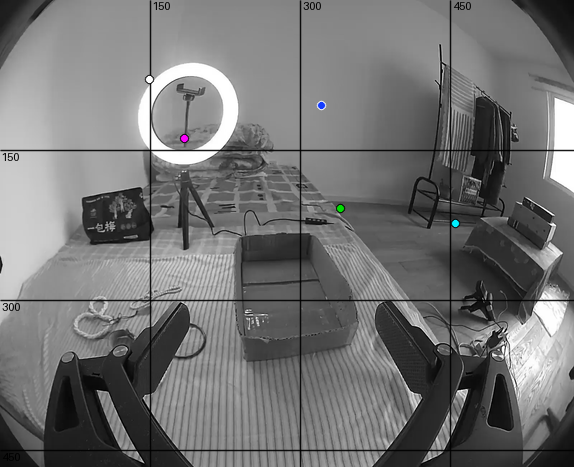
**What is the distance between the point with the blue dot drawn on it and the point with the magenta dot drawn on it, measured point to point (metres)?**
approx. 1.45m

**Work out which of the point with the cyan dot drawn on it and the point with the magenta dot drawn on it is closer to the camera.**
the point with the magenta dot drawn on it

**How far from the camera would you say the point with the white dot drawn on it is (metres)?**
approx. 0.90m

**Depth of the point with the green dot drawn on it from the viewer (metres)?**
approx. 1.78m

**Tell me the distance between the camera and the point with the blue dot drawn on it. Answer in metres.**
approx. 1.53m

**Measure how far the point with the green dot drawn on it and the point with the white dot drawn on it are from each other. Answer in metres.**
approx. 1.73m

